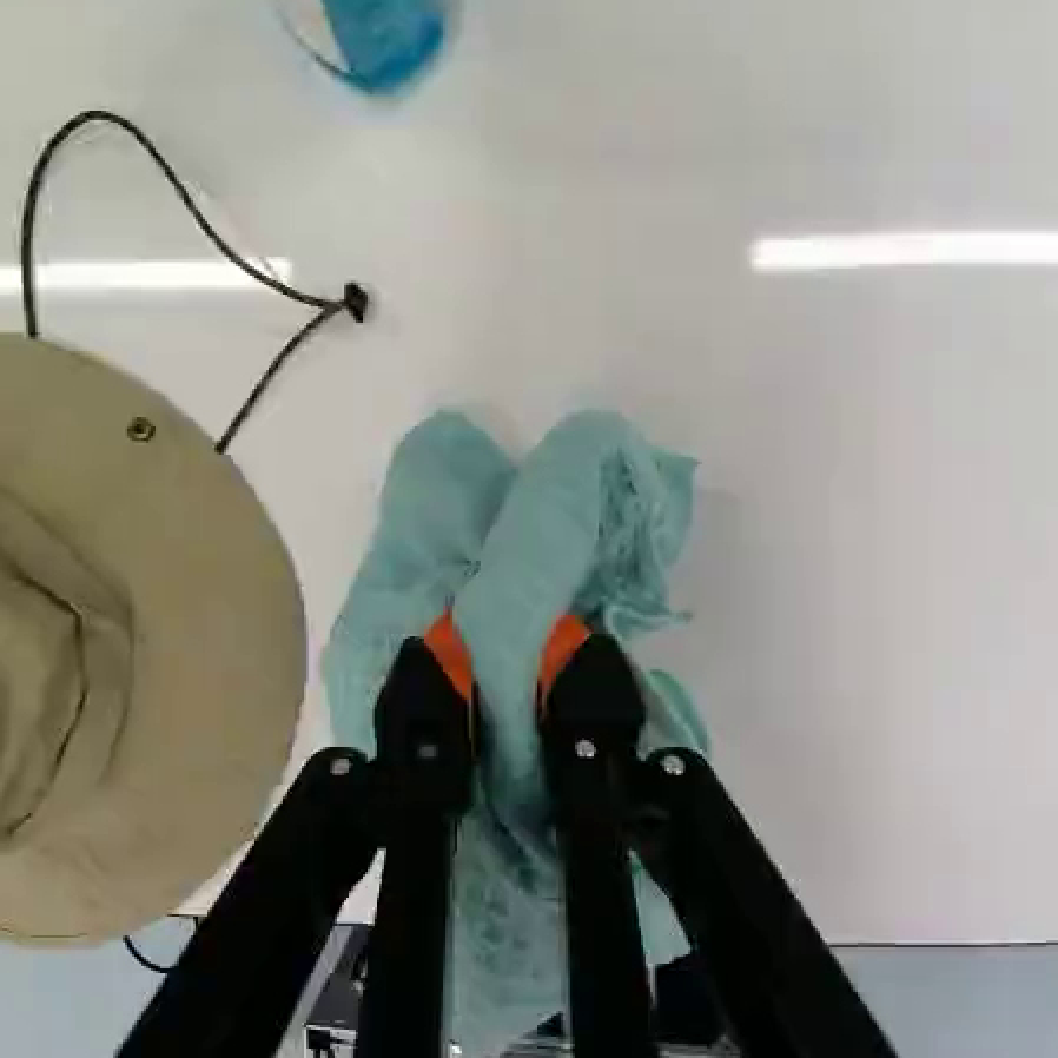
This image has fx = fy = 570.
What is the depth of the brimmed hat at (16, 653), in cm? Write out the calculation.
Actual span ~ 31.2 cm
Edges: (16, 335), (16, 939)
Span in the image = 939 - 335 = 604 px
Distance from the camera = focal length * actual span / span in the image = 570 * 31.2 / 604 = 29.4 cm
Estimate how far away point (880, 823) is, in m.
0.266
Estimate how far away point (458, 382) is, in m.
0.273
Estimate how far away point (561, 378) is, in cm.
26.9
